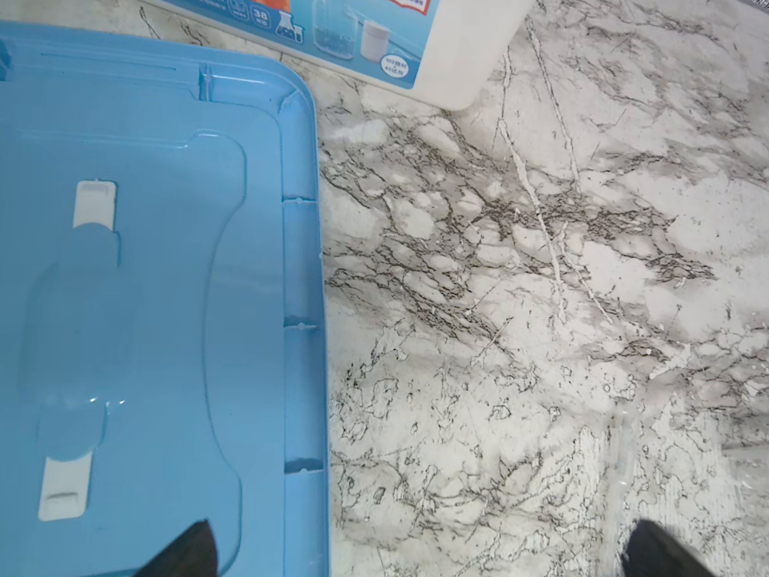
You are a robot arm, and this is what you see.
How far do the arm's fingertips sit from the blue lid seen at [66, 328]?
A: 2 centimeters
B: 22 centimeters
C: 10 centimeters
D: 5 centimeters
B
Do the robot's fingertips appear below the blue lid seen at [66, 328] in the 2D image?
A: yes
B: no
A
